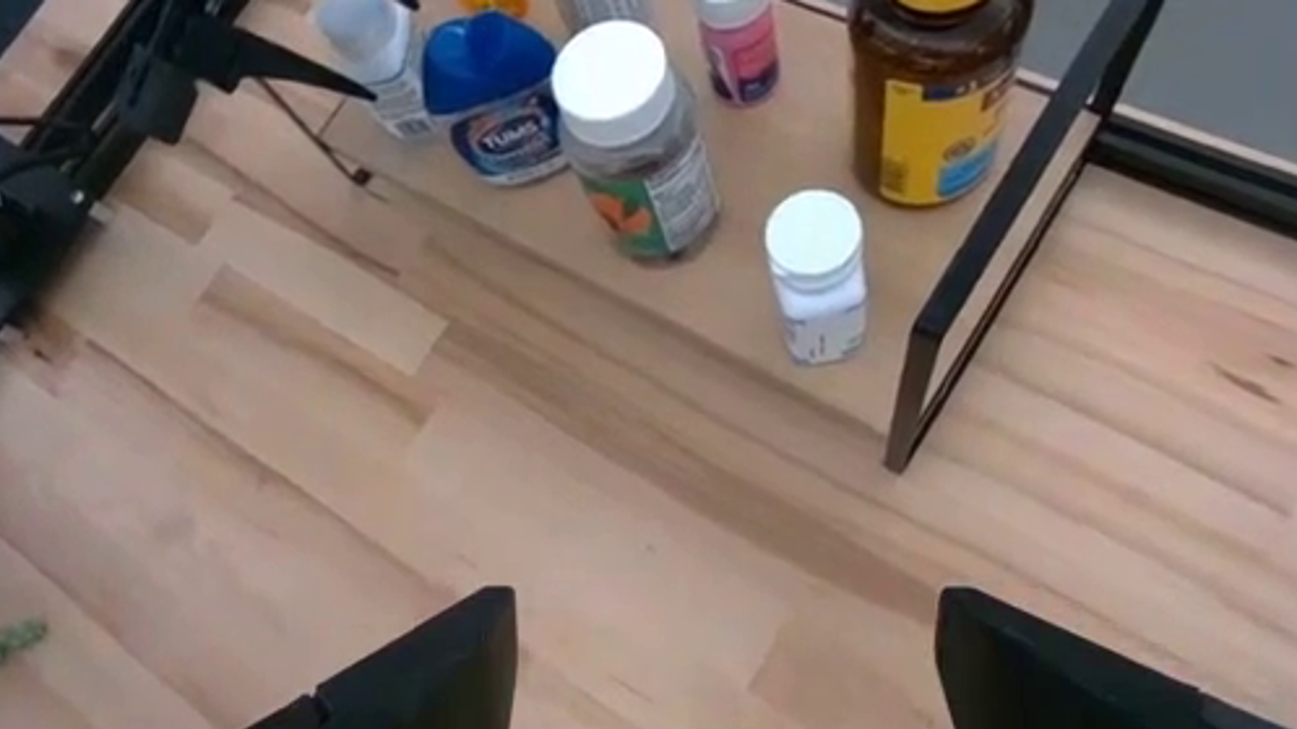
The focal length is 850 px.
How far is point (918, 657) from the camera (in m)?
0.418
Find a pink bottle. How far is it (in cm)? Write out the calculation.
Location: (748, 63)
Edge pixels: (707, 54), (776, 47)
Span in pixels = √((776 − 707)² + (54 − 47)²) = 69 px
Physical span ≈ 3.5 cm
Depth = focal length × physical span / span in pixels = 850 × 3.5 / 69 = 43.1 cm
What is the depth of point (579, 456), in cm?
48.5
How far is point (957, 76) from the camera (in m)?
0.335
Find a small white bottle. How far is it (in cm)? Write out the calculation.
Location: (811, 235)
Edge pixels: (774, 280), (862, 273)
Span in pixels = √((862 − 774)² + (280 − 273)²) = 88 px
Physical span ≈ 3.6 cm
Depth = focal length × physical span / span in pixels = 850 × 3.6 / 88 = 34.8 cm
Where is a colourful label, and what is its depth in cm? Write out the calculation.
Location: (938, 115)
Edge pixels: (884, 136), (996, 136)
Span in pixels = 996 − 884 = 112 px
Physical span ≈ 5.0 cm
Depth = focal length × physical span / span in pixels = 850 × 5.0 / 112 = 37.9 cm
